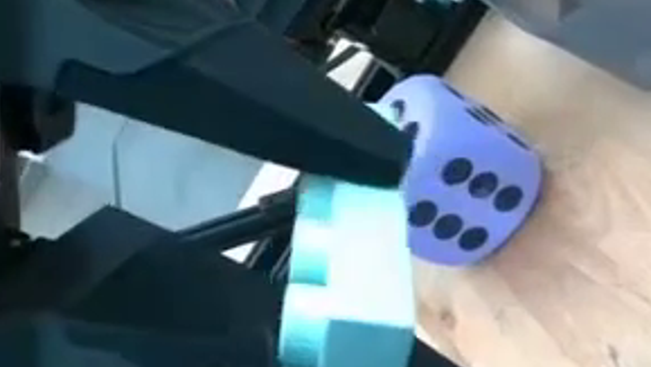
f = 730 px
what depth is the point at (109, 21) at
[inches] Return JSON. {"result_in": 4.1}
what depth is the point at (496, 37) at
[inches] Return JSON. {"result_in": 19.9}
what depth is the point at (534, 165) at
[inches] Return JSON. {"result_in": 15.9}
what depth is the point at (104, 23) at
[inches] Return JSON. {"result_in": 4.0}
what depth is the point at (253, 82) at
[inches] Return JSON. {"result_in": 4.2}
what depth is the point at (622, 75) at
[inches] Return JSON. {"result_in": 15.5}
